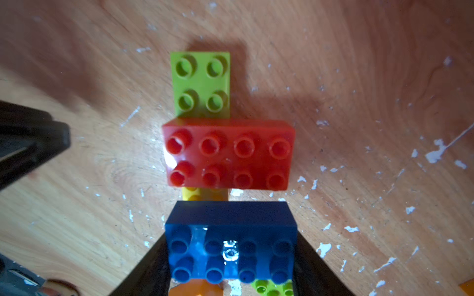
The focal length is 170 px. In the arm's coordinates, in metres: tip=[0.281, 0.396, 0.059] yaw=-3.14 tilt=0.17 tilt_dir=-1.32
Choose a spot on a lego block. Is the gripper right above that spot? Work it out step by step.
Lego block: pixel (229, 239)
Going straight down, the gripper lands at: (233, 239)
Gap right in the image ~ -0.002 m
Gap up in the image ~ 0.011 m
Image right, in the arm's axes = (cos(yaw), sin(yaw)) = (cos(-3.14), sin(-3.14)) = (-1.000, -0.002)
Image up, in the arm's axes = (-sin(yaw), cos(yaw)) = (0.002, -1.000)
Move = gap right * image right + gap up * image up = -0.002 * (-1.000, -0.002) + 0.011 * (0.002, -1.000) = (0.002, -0.011) m
Goal = tip + move = (0.281, 0.396) + (0.002, -0.011) = (0.283, 0.385) m
Length of the move = sqrt(0.002**2 + (-0.011)**2) = 0.011 m
Lined up (within 0.02 m)? 0.011 < 0.02, so yes
